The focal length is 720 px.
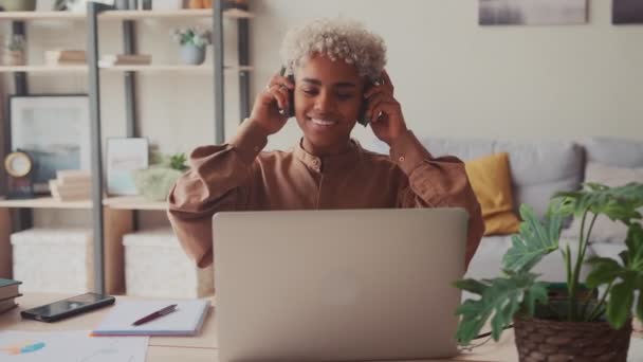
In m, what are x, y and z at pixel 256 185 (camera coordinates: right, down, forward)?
(-0.16, 0.01, 1.75)

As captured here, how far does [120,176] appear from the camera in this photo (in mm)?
3922

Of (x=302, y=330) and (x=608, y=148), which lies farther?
(x=608, y=148)

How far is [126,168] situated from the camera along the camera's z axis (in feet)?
12.9

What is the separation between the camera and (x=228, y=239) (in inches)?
41.9

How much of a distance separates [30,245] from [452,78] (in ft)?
7.77

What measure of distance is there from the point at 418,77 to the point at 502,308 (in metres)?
2.99

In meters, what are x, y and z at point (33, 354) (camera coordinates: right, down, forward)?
(-0.49, 0.30, 1.24)

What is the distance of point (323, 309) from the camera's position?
1.08 metres

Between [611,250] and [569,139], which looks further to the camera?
[569,139]

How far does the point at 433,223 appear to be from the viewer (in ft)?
3.56

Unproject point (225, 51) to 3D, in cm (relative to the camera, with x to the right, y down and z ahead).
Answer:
(-52, -71, 393)

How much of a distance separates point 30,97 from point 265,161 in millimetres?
2728

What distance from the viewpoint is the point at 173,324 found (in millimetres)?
1378

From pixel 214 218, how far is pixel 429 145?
8.56 ft

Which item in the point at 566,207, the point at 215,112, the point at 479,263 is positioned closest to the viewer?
the point at 566,207

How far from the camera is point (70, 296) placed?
5.33 feet

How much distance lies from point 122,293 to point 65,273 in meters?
0.31

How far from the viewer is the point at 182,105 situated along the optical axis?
13.1 feet

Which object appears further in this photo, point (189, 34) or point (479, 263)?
point (189, 34)

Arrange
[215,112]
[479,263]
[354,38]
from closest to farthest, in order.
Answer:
[354,38] < [479,263] < [215,112]

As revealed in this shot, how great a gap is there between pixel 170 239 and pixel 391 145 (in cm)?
221

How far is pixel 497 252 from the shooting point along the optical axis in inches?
119
